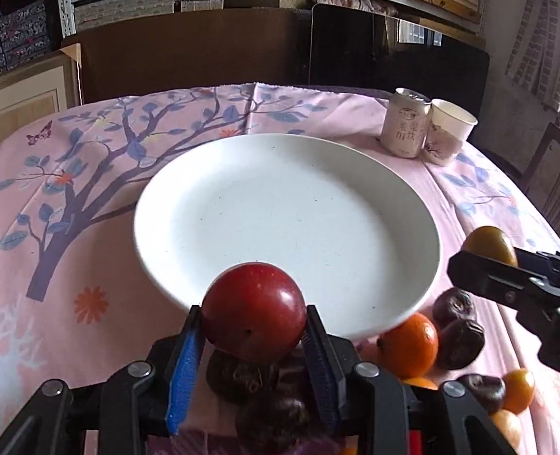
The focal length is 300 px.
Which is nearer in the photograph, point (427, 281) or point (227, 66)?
point (427, 281)

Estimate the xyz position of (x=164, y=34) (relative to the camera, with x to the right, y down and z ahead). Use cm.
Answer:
(-39.5, -70.6, 84.6)

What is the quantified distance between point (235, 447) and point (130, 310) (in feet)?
0.401

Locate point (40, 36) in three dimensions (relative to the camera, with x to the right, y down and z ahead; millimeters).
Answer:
(-925, -795, 702)

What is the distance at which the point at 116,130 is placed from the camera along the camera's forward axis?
385mm

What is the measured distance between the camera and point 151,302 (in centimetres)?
19.9

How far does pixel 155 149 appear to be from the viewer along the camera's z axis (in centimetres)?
35.5

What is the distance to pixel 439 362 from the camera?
175 millimetres

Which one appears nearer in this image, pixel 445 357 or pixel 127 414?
pixel 127 414

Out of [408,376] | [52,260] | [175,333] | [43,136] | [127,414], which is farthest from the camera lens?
[43,136]

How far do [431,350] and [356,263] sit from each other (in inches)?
3.89

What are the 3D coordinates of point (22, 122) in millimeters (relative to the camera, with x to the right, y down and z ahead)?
(-979, -430, 771)

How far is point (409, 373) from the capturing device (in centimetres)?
15.7

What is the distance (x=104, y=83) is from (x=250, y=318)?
1.158 m

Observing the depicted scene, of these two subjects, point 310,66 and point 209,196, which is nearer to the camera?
point 209,196

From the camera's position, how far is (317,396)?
0.271 feet

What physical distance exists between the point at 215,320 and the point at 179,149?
0.312 metres

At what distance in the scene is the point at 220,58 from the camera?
3.141 ft

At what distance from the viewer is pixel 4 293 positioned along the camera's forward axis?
174mm

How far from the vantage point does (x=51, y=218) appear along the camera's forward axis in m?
0.247

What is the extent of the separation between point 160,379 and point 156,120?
0.429 metres

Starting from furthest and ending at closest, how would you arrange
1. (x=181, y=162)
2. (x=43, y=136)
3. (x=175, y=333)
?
(x=43, y=136)
(x=181, y=162)
(x=175, y=333)

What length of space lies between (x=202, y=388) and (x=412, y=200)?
24.5cm
